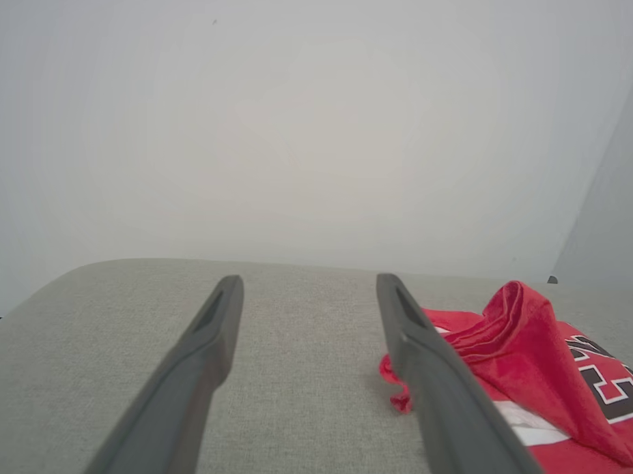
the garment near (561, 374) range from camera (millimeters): 246
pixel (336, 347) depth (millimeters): 328
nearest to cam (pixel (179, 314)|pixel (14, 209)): pixel (179, 314)
